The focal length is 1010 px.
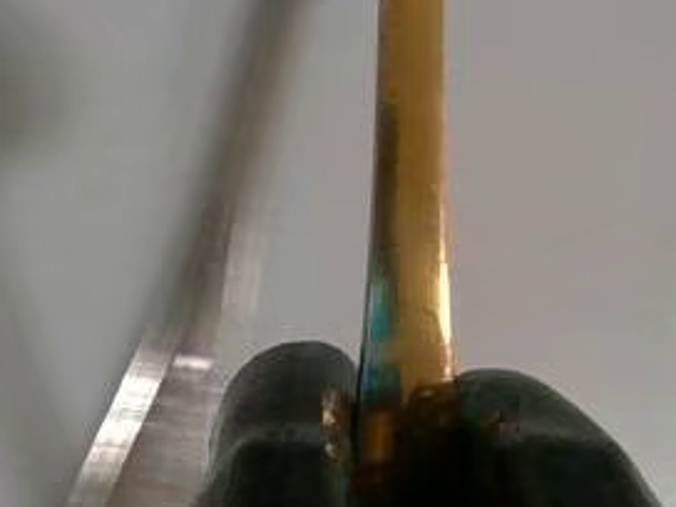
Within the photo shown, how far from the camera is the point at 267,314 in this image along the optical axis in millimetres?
143

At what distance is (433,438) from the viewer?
0.287 feet

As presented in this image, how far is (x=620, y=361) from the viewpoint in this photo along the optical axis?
5.89 inches

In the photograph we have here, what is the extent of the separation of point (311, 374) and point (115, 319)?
0.187 feet

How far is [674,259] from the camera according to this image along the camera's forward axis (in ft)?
0.529

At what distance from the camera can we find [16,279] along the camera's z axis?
14.0 cm

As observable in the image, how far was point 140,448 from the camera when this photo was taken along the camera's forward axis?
0.429ft

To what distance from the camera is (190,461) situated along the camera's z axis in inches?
5.16

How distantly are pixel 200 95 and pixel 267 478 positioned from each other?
0.331 feet

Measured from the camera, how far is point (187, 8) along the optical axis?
16.8 cm

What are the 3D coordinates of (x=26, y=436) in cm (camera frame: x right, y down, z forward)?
(-4.1, 2.4, 12.9)

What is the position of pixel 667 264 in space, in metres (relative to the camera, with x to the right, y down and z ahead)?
(0.052, 0.002, 0.160)

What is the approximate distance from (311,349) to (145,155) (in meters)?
0.066

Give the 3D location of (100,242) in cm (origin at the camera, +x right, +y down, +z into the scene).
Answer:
(-3.4, -0.1, 14.5)

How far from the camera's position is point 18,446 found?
128 mm
